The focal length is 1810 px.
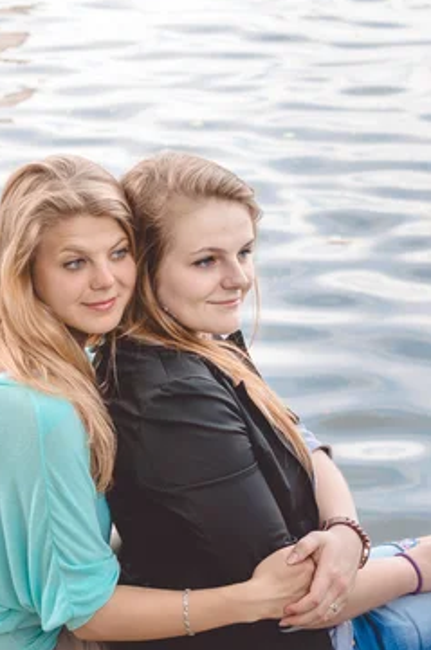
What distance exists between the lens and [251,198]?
319 cm

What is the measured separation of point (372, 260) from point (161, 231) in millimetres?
4803

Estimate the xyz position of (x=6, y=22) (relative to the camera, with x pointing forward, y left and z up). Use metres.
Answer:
(11.85, 1.37, 1.99)

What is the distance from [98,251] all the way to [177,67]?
7.91 metres

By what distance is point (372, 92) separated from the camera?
10.2 m

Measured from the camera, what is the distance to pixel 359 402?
21.8 feet

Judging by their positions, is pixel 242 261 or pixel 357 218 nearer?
pixel 242 261

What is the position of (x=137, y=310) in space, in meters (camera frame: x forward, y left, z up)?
(3.17, 0.14, 0.03)

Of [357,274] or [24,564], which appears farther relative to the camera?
[357,274]

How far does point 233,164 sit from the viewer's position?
358 inches

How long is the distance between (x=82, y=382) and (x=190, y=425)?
0.19 m

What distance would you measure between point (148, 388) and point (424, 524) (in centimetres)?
295

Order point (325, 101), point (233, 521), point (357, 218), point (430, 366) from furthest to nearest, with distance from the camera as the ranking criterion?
point (325, 101), point (357, 218), point (430, 366), point (233, 521)

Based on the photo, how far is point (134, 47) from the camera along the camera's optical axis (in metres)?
11.3

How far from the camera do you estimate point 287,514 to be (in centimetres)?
322

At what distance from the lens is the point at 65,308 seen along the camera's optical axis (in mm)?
3109

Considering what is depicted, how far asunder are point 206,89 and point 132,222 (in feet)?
24.1

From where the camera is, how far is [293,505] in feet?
10.5

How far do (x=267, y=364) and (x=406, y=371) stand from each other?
1.74ft

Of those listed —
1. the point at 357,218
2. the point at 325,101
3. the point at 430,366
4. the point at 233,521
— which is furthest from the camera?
the point at 325,101

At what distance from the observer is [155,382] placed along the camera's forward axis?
3.03 metres

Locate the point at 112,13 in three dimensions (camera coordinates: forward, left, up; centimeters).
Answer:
(1199, 68, 207)

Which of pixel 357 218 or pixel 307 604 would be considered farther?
pixel 357 218
